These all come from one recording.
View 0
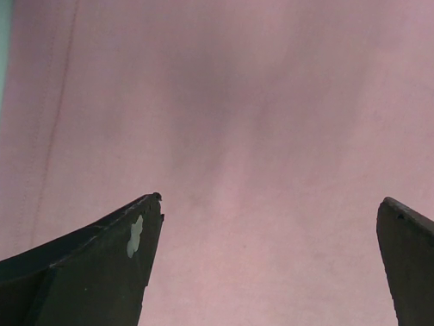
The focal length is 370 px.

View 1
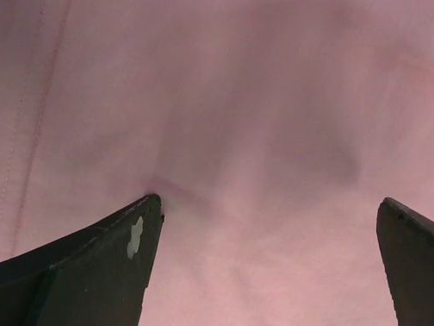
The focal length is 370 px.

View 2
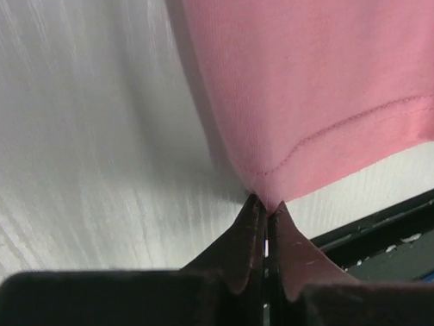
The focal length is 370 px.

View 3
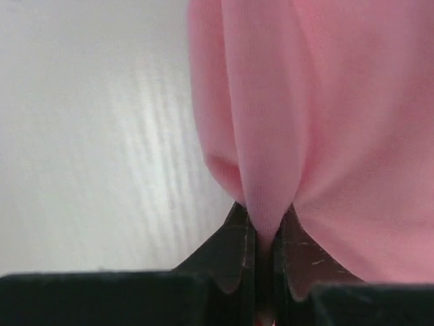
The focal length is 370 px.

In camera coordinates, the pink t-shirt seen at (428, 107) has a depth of 12.6 cm.
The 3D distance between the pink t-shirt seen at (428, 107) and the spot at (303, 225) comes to 6.6 cm.
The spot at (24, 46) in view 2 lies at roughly 9.1 cm from the camera.
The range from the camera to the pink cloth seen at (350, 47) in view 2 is 11.8 cm.
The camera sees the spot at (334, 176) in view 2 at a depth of 15.2 cm.
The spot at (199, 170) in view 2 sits 13.0 cm from the camera.
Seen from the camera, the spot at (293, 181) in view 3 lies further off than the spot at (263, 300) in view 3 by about 3.2 cm.
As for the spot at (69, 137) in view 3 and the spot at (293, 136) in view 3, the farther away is the spot at (69, 137) in view 3.
